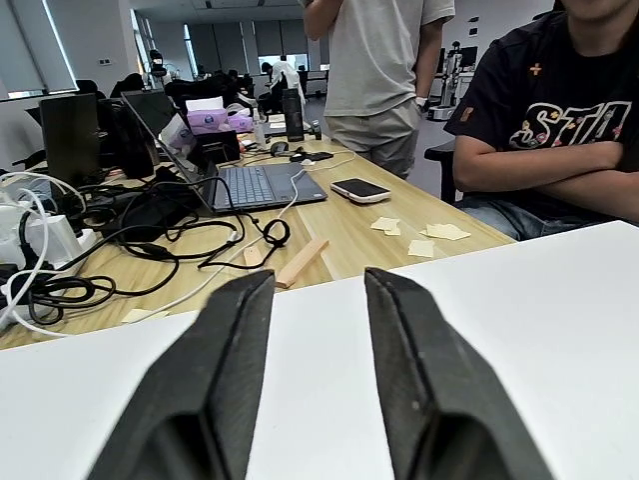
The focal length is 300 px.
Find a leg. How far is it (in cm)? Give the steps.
Location: (395, 127)
Edges: (375, 134), (416, 140)
Size in the image = √((416 − 375)² + (140 − 134)²) = 41 px
True size ≈ 15.8 cm
Distance = focal length × true size / size in the image = 300 × 15.8 / 41 = 115.6 cm
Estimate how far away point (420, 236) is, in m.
0.502
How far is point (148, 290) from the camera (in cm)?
41.0
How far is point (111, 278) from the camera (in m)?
0.419
